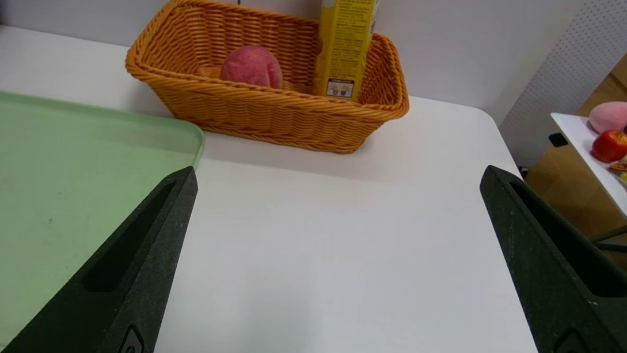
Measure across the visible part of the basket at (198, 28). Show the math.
True size ~ 29.3 cm
Edges: (129, 49), (408, 104)
Size in the image = sqrt((408 - 129)**2 + (104 - 49)**2) = 284 px
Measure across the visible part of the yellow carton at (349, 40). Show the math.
True size ~ 5.7 cm
Edges: (319, 37), (369, 43)
Size in the image = sqrt((369 - 319)**2 + (43 - 37)**2) = 50 px
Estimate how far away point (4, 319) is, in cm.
26.7
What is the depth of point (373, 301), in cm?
32.9
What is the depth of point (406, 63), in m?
0.550
